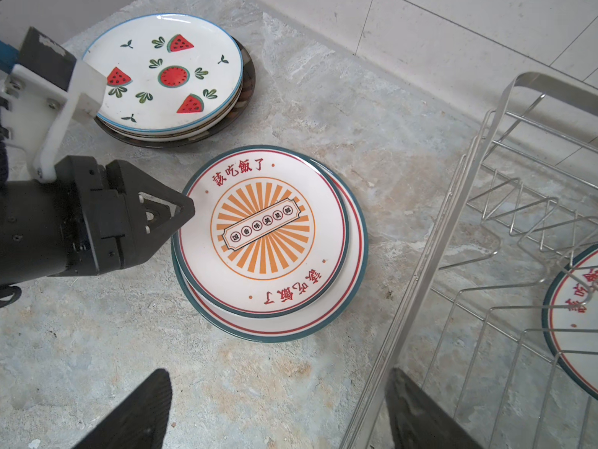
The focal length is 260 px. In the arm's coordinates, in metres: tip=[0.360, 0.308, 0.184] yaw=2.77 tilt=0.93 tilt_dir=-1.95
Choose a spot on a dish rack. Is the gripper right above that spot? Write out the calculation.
Dish rack: at (464, 339)
Where the gripper would land: (265, 378)
Error right in the image: about 0.199 m
Error up in the image: about 0.030 m
Image right, in the arm's axes = (cos(yaw), sin(yaw)) = (cos(2.77), sin(2.77)) = (-0.932, 0.363)
Image up, in the arm's axes = (-sin(yaw), cos(yaw)) = (-0.363, -0.932)
Move = error right * image right + error up * image up = 0.199 * (-0.932, 0.363) + 0.030 * (-0.363, -0.932) = (-0.196, 0.044) m
New position = tip + move = (0.360, 0.308) + (-0.196, 0.044) = (0.164, 0.352) m
Length of the move = sqrt((-0.196)^2 + 0.044^2) = 0.201 m
Lined up (within 0.02 m)? 0.201 >= 0.02, so no
